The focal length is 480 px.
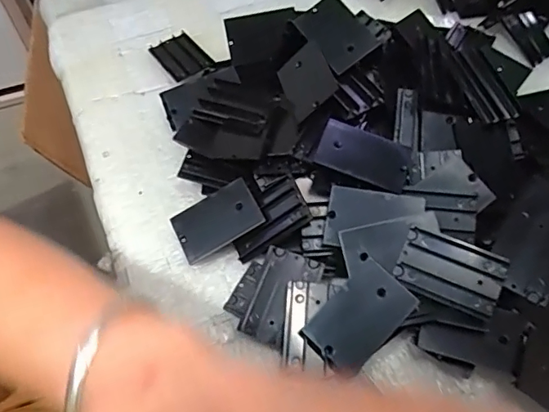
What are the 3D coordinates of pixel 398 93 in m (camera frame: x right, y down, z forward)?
(0.081, -0.074, 0.317)

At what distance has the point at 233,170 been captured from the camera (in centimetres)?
31.7

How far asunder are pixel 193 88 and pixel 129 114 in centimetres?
6.0

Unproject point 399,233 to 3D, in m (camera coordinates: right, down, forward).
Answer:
(0.071, 0.015, 0.273)

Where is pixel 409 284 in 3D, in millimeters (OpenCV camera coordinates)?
(74, 43, 265)

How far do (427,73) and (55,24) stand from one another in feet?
1.06

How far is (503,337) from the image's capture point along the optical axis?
10.42 inches

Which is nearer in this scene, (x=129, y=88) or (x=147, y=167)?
(x=147, y=167)

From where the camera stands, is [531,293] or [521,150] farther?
[521,150]

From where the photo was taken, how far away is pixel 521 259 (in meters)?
0.27

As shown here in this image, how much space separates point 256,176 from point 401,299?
0.398 feet

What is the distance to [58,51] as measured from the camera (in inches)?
16.08

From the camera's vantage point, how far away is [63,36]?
1.374 ft

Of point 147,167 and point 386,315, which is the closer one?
point 386,315

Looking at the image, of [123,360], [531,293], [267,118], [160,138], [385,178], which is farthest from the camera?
[160,138]

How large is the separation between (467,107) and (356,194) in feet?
0.30

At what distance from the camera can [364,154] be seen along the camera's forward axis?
29.7cm

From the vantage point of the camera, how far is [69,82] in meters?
0.40

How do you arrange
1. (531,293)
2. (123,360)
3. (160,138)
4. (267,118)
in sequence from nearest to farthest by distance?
(123,360) < (531,293) < (267,118) < (160,138)

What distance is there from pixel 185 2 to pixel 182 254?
0.853ft

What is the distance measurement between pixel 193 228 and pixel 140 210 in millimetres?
43

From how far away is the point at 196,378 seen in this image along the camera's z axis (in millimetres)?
161

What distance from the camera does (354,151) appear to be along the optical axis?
0.973ft
